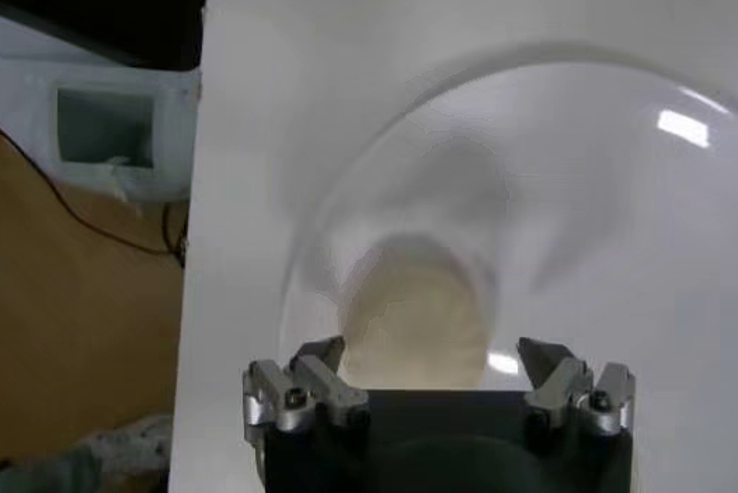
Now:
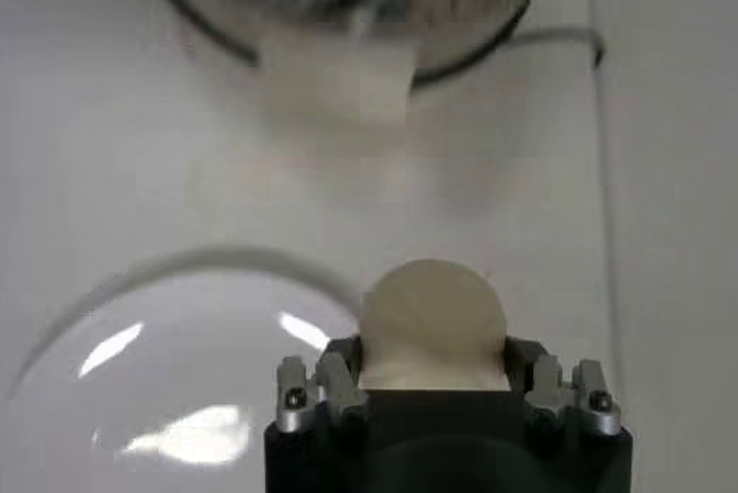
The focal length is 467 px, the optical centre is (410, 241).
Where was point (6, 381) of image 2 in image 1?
[285, 283]
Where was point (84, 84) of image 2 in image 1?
out of view
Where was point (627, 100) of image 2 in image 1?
out of view
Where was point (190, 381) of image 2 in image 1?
[488, 305]
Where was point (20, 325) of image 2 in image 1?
[297, 217]
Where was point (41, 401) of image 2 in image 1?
[325, 310]
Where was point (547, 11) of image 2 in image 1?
out of view
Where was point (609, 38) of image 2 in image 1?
out of view
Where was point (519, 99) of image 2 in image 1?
out of view
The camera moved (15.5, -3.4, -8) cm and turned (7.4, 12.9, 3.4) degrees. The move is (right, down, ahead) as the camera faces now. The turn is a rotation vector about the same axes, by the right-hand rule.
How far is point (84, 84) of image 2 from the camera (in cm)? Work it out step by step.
Same point in image 1: out of view, so can't triangulate
Estimated depth ≈ 36.3 cm
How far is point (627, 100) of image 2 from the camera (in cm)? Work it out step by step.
Same point in image 1: out of view, so can't triangulate
Estimated depth ≈ 47.4 cm
